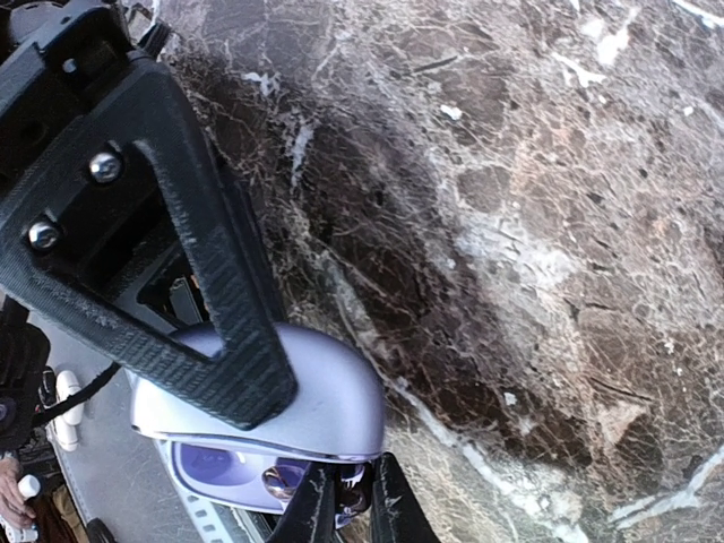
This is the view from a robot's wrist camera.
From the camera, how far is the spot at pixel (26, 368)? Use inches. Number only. 3.9
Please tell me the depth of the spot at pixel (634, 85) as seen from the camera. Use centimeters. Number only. 8.7
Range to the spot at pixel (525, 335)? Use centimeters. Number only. 10.9
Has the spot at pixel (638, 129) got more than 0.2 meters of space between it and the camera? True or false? false
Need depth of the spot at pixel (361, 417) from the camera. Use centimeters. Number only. 7.9
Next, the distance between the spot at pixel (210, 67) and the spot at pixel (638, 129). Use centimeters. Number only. 21.0
